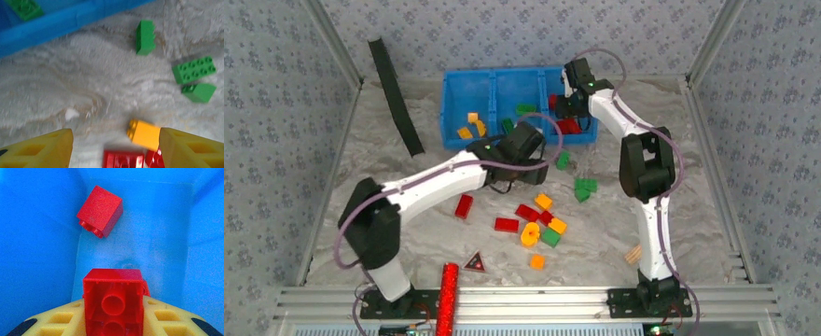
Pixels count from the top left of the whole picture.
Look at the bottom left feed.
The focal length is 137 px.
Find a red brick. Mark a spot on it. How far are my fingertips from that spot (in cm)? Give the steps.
Where the fingertips would meet: at (113, 303), depth ≈ 9.3 cm
Red brick: at (112, 285), depth ≈ 7.6 cm
Forward = object depth − fingertip depth = 7.6 − 9.3 = -1.7 cm
Right of the fingertips ≈ -0.1 cm
Down from the fingertips ≈ -1.7 cm
Straight-line distance = √(forward² + right² + down²) = √((-1.7)² + (-0.1)² + (-1.7)²) = 2.4 cm
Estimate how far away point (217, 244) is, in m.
0.11
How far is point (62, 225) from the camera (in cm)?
12.6
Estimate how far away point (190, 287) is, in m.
0.14
